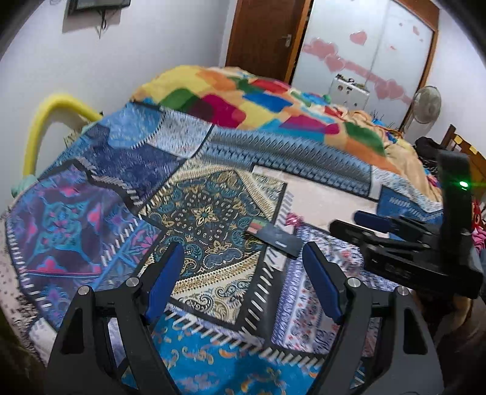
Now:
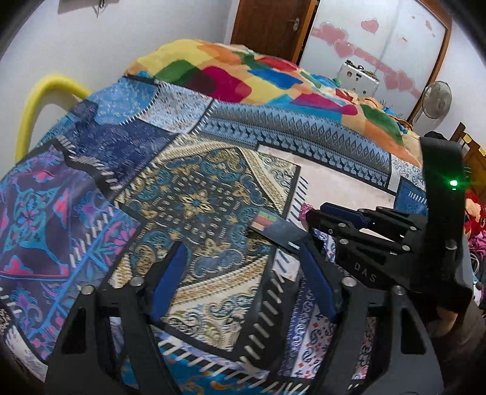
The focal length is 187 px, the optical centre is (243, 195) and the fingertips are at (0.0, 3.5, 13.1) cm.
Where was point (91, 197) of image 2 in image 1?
[119, 210]
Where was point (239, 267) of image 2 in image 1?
[239, 261]
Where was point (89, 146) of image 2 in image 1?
[107, 167]
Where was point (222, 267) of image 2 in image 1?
[226, 261]
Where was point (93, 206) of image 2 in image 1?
[120, 218]
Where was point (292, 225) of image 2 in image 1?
[278, 229]
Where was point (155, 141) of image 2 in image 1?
[167, 165]
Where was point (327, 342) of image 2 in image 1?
[311, 320]
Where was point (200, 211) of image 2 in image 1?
[208, 220]
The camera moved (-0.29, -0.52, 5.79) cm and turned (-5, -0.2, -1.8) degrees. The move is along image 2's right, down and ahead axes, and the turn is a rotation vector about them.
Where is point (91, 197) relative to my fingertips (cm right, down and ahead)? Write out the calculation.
Same point in image 1: (119, 210)
Lens distortion: too large to triangulate
Estimated depth: about 14.8 cm
Right of the camera: about -15.9 cm
Down from the camera: about 0.1 cm
Offset = (right, down, depth) - fingertips = (-15.9, 0.1, 14.8) - (0.0, 3.5, 13.1) = (-15.9, -3.4, 1.7) cm
Is that point where the fingertips would close? no
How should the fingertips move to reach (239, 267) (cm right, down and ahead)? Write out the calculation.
Same point in image 1: (239, 261)
Lens distortion: small
Without the rotation = (239, 261) rotated by (5, 0.2, 1.8) degrees = (238, 243)
Shift in y = 243 - 267 = -24 px
Pixels from centre = 243 - 195 = 48 px
Depth = (focal length * move down - pixels from centre * move ahead) / shift = (187 * (-0.52) - 48 * 5.79) / (-24) = (-97.24 - 277.92) / (-24) = -375.16 / (-24) = 15.6 cm
Right of the camera: about -0.3 cm
Down from the camera: about 6.3 cm
Offset = (right, down, depth) - fingertips = (-0.3, 6.3, 15.6) - (0.0, 3.5, 13.1) = (-0.3, 2.8, 2.5) cm
Is that point where the fingertips would close? no
